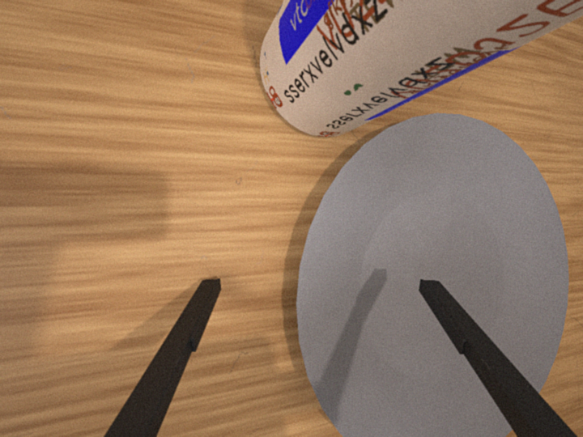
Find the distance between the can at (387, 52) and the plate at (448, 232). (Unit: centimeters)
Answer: Best guess: 14.0 cm.
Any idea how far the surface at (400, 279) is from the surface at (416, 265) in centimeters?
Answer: About 1.4 cm apart.
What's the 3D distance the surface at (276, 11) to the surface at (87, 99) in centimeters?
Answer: Close to 10.0 cm.
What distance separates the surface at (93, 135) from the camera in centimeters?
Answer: 13.3 cm.
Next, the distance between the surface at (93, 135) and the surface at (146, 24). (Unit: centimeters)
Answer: Roughly 5.5 cm in a straight line.
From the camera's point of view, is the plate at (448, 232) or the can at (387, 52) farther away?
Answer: My answer is the plate.
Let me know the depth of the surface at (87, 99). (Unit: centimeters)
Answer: The surface at (87, 99) sits about 13.2 cm away.
